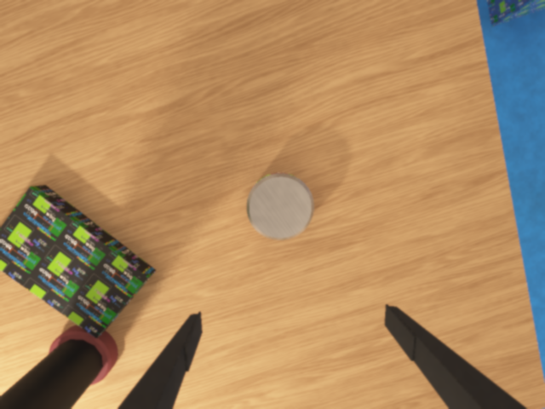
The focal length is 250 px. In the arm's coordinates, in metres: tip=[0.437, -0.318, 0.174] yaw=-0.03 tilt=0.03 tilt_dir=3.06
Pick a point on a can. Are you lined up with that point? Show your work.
Can: at (280, 206)
Going straight down, the gripper lands at: (278, 210)
Gap right in the image ~ 0.003 m
Gap up in the image ~ 0.005 m
Image right, in the arm's axes = (cos(yaw), sin(yaw)) = (cos(-0.03), sin(-0.03)) = (1.000, -0.030)
Image up, in the arm's axes = (-sin(yaw), cos(yaw)) = (0.030, 1.000)
Move = gap right * image right + gap up * image up = 0.003 * (1.000, -0.030) + 0.005 * (0.030, 1.000) = (0.003, 0.005) m
Target = tip + move = (0.437, -0.318) + (0.003, 0.005) = (0.440, -0.313) m
Distance to move = sqrt(0.003**2 + 0.005**2) = 0.006 m
Lined up (within 0.02 m)? 0.006 < 0.02, so yes
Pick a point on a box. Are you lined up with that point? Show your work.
Box: at (69, 260)
Going straight down, the gripper lands at: (278, 210)
Gap right in the image ~ -0.276 m
Gap up in the image ~ -0.063 m
Image right, in the arm's axes = (cos(yaw), sin(yaw)) = (cos(-0.03), sin(-0.03)) = (1.000, -0.030)
Image up, in the arm's axes = (-sin(yaw), cos(yaw)) = (0.030, 1.000)
Move = gap right * image right + gap up * image up = -0.276 * (1.000, -0.030) + (-0.063) * (0.030, 1.000) = (-0.278, -0.055) m
Target = tip + move = (0.437, -0.318) + (-0.278, -0.055) = (0.159, -0.373) m
Distance to move = sqrt((-0.278)**2 + (-0.055)**2) = 0.283 m
Lined up (within 0.02 m)? 0.283 >= 0.02, so no
